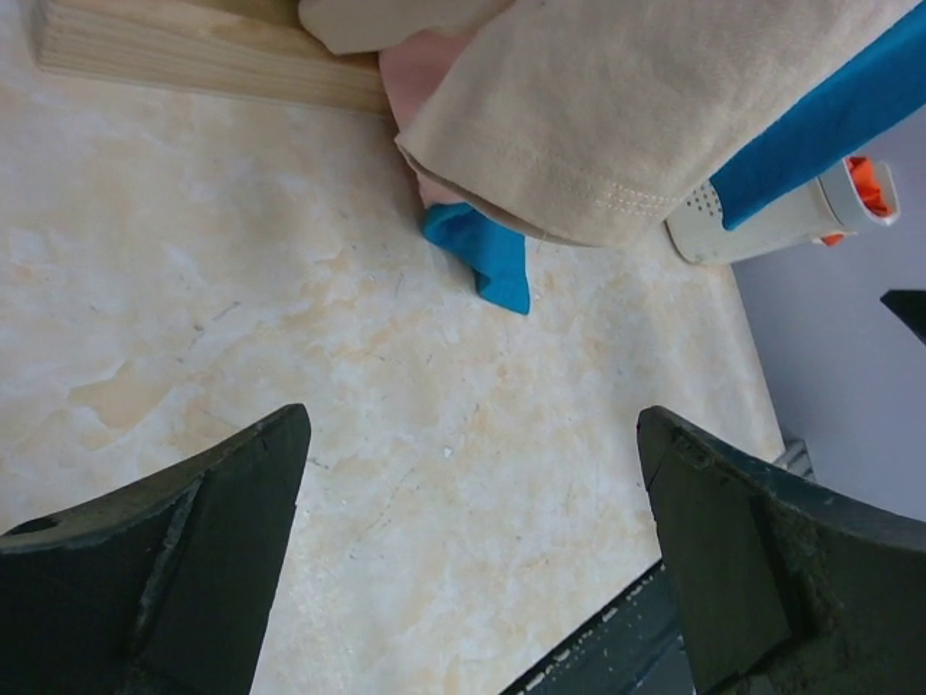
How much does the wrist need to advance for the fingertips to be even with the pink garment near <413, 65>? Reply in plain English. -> Ignoring sideways offset, the pink garment near <413, 65> is ahead of the fingertips along the gripper's axis by 9.9 in.
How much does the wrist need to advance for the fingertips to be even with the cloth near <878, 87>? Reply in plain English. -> Ignoring sideways offset, the cloth near <878, 87> is ahead of the fingertips along the gripper's axis by 6.4 in.
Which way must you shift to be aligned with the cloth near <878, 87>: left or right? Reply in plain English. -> To line up with the cloth near <878, 87>, the gripper must shift right.
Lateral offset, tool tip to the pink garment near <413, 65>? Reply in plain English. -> The lateral move that lines the hand up with the pink garment near <413, 65> is 1.4 in to the left.
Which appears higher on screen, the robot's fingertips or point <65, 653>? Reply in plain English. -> The robot's fingertips are higher in the photo.
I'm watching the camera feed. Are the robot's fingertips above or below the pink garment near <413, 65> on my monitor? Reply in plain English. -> In the shot, the robot's fingertips are below the pink garment near <413, 65>.
